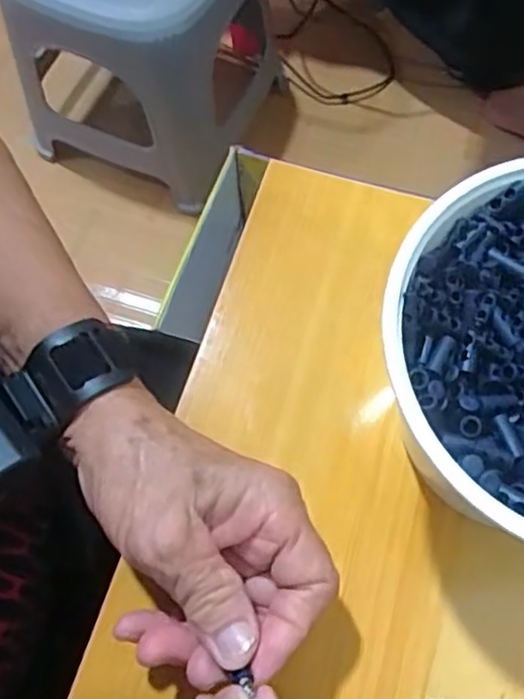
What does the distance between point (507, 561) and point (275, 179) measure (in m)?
0.255

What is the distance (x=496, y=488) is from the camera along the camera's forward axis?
24.1 cm

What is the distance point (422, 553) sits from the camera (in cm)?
33.6

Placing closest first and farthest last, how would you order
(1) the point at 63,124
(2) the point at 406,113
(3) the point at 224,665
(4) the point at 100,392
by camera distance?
1. (3) the point at 224,665
2. (4) the point at 100,392
3. (1) the point at 63,124
4. (2) the point at 406,113

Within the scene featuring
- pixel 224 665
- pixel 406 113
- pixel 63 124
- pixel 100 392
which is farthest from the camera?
pixel 406 113

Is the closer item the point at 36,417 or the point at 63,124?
the point at 36,417

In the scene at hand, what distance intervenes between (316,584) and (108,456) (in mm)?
100

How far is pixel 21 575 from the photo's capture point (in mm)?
382

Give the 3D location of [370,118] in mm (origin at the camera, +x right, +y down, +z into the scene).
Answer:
(176, -372, 1071)

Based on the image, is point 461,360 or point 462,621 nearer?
point 461,360

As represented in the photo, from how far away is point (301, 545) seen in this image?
0.915ft

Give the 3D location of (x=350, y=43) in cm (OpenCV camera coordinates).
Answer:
(14.6, -50.3, 109.4)

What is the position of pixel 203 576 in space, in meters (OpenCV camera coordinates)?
(-0.023, 0.090, 0.271)

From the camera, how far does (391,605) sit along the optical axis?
327mm

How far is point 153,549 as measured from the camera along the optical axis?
26.5 cm

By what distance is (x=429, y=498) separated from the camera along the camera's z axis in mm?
344

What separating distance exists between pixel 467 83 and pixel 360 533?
3.107 ft

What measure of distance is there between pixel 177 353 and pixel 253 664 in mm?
260

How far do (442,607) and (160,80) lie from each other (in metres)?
0.714

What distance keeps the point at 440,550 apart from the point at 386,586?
0.033 m

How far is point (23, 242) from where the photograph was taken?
1.106 ft

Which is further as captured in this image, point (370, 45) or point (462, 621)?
point (370, 45)

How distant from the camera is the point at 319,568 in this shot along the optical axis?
280 mm
